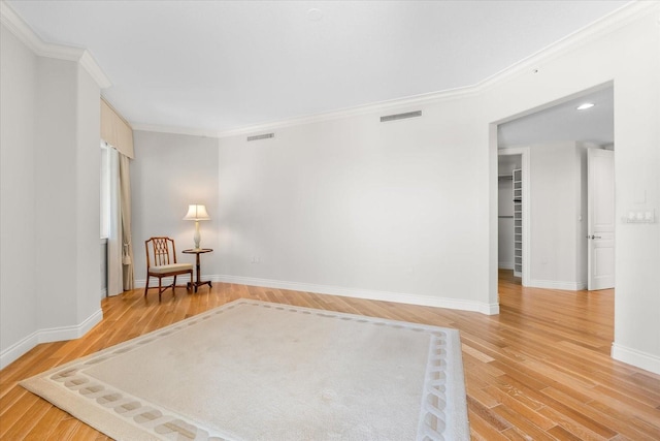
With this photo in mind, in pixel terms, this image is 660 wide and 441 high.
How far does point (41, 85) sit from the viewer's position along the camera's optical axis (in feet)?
9.81

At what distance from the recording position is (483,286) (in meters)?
3.96

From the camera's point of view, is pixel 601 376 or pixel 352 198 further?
pixel 352 198

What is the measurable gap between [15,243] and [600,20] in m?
5.37

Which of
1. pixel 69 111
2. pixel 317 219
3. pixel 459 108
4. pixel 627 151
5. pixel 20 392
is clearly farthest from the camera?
pixel 317 219

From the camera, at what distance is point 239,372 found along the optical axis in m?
2.35

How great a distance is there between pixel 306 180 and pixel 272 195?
732 mm

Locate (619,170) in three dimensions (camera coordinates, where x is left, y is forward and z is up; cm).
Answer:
(-246, 261, 42)

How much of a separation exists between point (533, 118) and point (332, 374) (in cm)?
450

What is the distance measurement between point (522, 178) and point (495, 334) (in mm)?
4134

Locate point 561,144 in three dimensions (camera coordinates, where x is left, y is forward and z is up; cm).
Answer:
(-438, 580, 144)

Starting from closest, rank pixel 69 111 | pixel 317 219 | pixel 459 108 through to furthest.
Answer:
1. pixel 69 111
2. pixel 459 108
3. pixel 317 219

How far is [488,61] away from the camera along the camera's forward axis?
10.9 ft

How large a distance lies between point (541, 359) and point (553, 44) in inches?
115

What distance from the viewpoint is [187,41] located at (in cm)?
295

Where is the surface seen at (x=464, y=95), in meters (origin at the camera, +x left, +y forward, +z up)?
(-1.78, 4.05, 1.65)

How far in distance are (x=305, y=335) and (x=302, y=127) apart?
3441 millimetres

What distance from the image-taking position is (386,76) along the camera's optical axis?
3701 mm

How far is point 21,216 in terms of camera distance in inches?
108

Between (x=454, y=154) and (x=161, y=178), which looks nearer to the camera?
(x=454, y=154)

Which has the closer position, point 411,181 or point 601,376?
point 601,376

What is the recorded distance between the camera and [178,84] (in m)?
3.87

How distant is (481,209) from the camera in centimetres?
399
